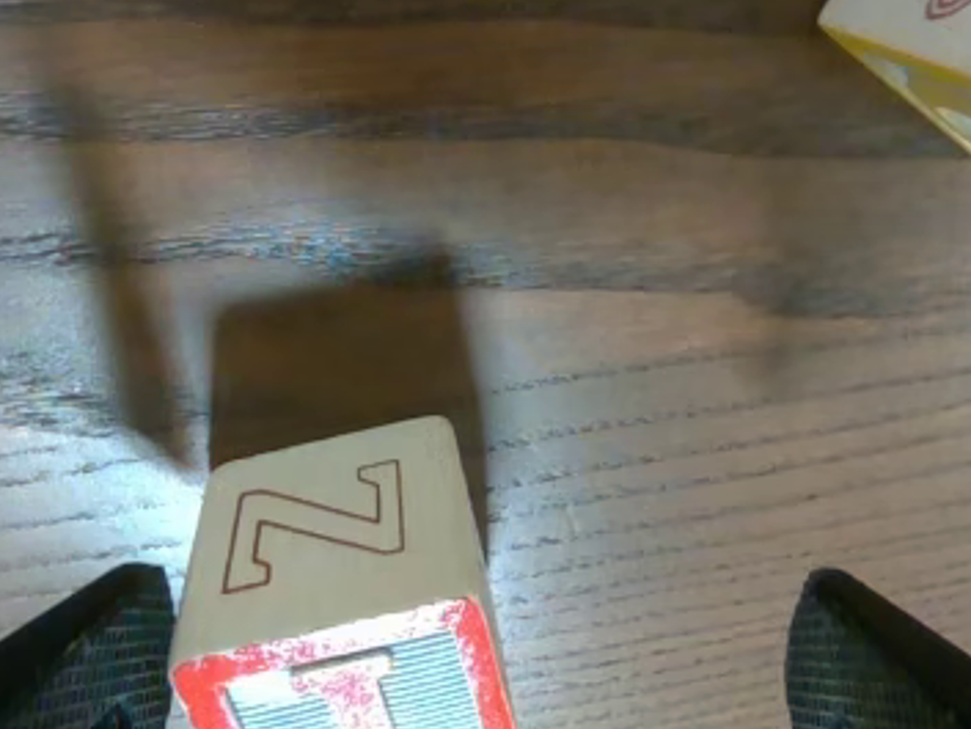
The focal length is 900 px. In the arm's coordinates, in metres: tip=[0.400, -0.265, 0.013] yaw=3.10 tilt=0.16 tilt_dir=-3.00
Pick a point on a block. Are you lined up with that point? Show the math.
Block: pixel (342, 694)
Spot straight below the gripper: (466, 613)
Gap right in the picture ~ -0.014 m
Gap up in the picture ~ -0.001 m
Picture right, in the arm's axes = (cos(yaw), sin(yaw)) = (cos(3.10), sin(3.10)) = (-0.999, 0.042)
Picture up, in the arm's axes = (-sin(yaw), cos(yaw)) = (-0.042, -0.999)
Move = gap right * picture right + gap up * picture up = -0.014 * (-0.999, 0.042) + (-0.001) * (-0.042, -0.999) = (0.014, 0.000) m
Goal = tip + move = (0.400, -0.265) + (0.014, 0.000) = (0.414, -0.265) m
Distance to move = sqrt(0.014**2 + 0.000**2) = 0.014 m
Lined up (within 0.02 m)? 0.014 < 0.02, so yes
